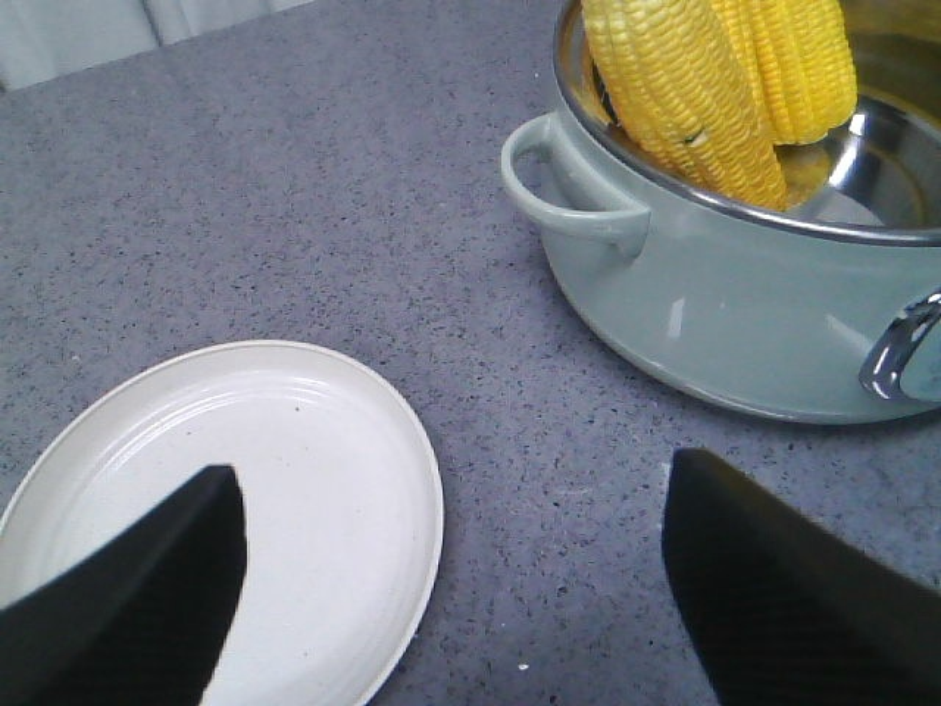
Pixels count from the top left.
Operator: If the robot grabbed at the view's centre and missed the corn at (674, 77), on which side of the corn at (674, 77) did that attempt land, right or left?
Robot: Left
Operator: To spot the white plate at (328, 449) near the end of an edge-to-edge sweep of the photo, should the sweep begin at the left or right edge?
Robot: Right
